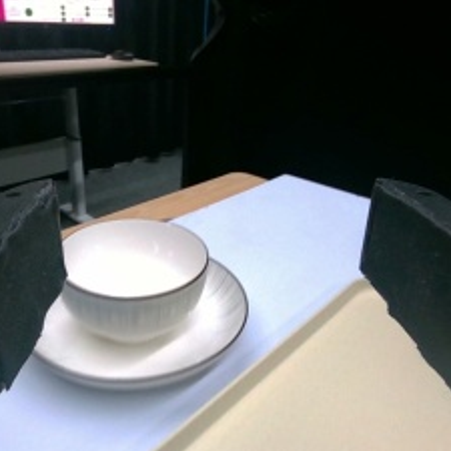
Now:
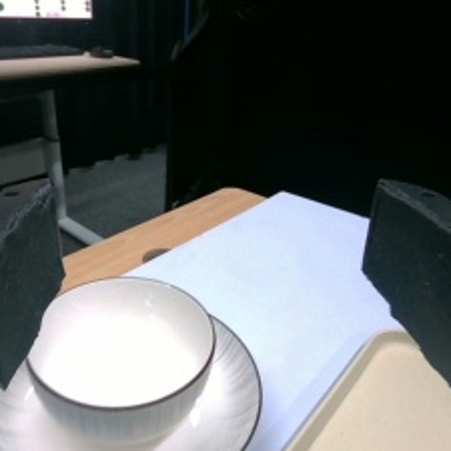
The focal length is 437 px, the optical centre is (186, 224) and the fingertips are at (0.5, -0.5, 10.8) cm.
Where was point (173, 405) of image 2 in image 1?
[170, 304]
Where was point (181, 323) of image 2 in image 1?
[182, 254]
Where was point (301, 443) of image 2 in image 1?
[278, 353]
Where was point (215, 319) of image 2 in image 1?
[213, 260]
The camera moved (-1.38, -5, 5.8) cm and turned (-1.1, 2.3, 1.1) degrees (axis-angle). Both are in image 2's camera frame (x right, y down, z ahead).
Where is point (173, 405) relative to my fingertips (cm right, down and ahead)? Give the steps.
In image 1: (170, 304)
Lens distortion: small
Corrected for the turn = (170, 304) rotated by (1.1, -2.3, -1.1) degrees = (154, 296)
Disparity in y = 296 - 405 = -109 px
Pixels from centre = 296 - 224 = 72 px
Depth = (focal length * move down - pixels from centre * move ahead) / disparity = (437 * (-5) - 72 * 5.8) / (-109) = (-2185 - 417.6) / (-109) = -2602.6 / (-109) = 23.9 cm
Right of the camera = (x - centre x) * depth / focal length = (173 - 186) * 23.9 / 437 = -0.7 cm
Down from the camera = (y - centre y) * depth / focal length = (405 - 224) * 23.9 / 437 = 9.9 cm
Offset = (right, down, depth) - fingertips = (-0.7, 9.9, 23.9) - (0.5, -0.5, 10.8) = (-1.2, 10.4, 13.1) cm
Is that point where the fingertips would close? no
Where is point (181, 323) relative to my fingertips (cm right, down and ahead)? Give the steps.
In image 1: (182, 254)
Lens distortion: small
Corrected for the turn = (182, 254) rotated by (1.1, -2.3, -1.1) degrees = (165, 246)
Disparity in y = 246 - 323 = -77 px
Pixels from centre = 246 - 224 = 22 px
Depth = (focal length * move down - pixels from centre * move ahead) / disparity = (437 * (-5) - 22 * 5.8) / (-77) = (-2185 - 127.6) / (-77) = -2312.6 / (-77) = 30.0 cm
Right of the camera = (x - centre x) * depth / focal length = (181 - 186) * 30.0 / 437 = -0.3 cm
Down from the camera = (y - centre y) * depth / focal length = (323 - 224) * 30.0 / 437 = 6.8 cm
Offset = (right, down, depth) - fingertips = (-0.3, 6.8, 30.0) - (0.5, -0.5, 10.8) = (-0.8, 7.3, 19.2) cm
Is that point where the fingertips would close? no
